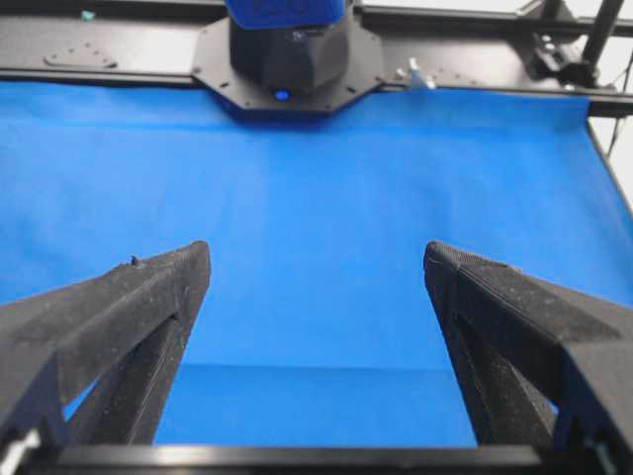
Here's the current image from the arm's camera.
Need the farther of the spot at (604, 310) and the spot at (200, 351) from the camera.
spot at (200, 351)
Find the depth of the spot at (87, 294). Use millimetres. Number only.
116
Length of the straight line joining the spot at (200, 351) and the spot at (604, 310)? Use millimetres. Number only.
369
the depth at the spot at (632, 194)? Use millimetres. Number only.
578
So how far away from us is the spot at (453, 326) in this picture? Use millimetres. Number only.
143
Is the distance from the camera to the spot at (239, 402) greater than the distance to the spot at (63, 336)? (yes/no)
Yes
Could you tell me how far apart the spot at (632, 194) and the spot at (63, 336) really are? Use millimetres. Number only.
591
